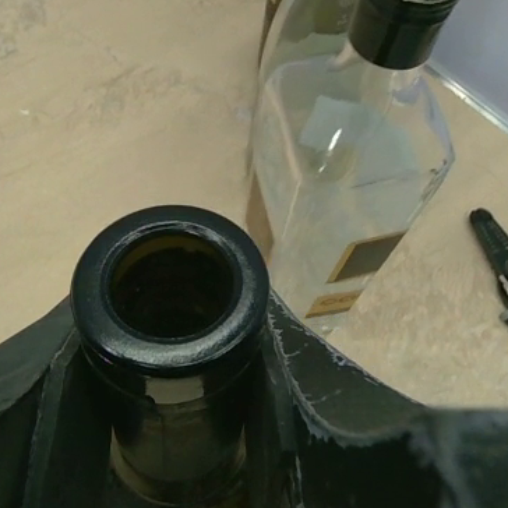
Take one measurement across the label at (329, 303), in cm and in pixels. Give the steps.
Real span ≈ 2.7 cm
Opposite edges: (310, 307), (357, 299)
Span in the image = sqrt((357 - 310)^2 + (307 - 299)^2) = 48 px
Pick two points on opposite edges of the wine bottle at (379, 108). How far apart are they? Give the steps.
Real span ≈ 6.8 cm
Opposite edges: (310, 59), (453, 160)
Span in the image = sqrt((453 - 310)^2 + (160 - 59)^2) = 175 px
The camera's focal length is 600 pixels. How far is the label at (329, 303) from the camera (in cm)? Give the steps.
Depth = focal length * real span / span in the image = 600 * 2.7 / 48 = 33.8 cm
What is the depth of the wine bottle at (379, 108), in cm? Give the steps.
Depth = focal length * real span / span in the image = 600 * 6.8 / 175 = 23.3 cm
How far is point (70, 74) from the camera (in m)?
0.495
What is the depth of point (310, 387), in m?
0.078
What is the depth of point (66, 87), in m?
0.488
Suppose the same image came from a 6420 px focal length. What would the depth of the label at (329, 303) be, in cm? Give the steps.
Depth = focal length * real span / span in the image = 6420 * 2.7 / 48 = 361.1 cm
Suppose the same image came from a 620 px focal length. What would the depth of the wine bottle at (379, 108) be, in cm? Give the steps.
Depth = focal length * real span / span in the image = 620 * 6.8 / 175 = 24.1 cm
